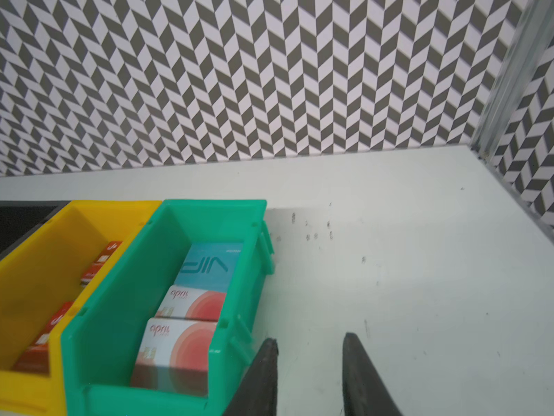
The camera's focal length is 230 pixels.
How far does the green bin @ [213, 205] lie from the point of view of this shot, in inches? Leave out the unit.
9.9
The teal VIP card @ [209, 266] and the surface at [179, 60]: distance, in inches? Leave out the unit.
13.5
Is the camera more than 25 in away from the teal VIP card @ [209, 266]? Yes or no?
no
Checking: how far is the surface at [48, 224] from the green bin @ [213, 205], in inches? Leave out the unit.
7.2
